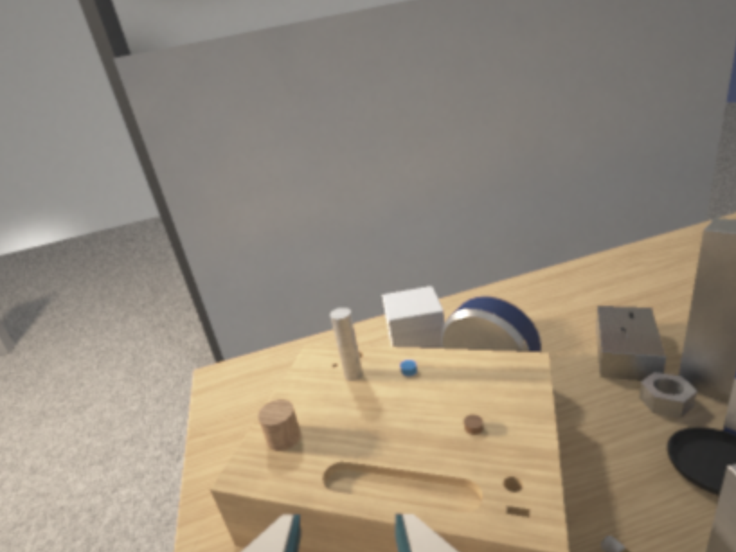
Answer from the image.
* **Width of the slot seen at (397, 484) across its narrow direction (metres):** 0.024 metres
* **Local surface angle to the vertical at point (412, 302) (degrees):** 90°
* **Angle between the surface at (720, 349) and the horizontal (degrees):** 90°
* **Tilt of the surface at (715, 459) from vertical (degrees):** 90°
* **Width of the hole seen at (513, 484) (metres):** 0.011 metres
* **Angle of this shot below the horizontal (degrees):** 25°
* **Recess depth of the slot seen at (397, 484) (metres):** 0.008 metres
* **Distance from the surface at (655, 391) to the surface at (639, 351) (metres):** 0.040 metres
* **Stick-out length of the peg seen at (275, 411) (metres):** 0.025 metres
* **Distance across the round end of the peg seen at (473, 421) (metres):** 0.013 metres
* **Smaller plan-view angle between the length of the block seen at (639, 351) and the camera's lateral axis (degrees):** 70°
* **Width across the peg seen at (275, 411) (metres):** 0.026 metres
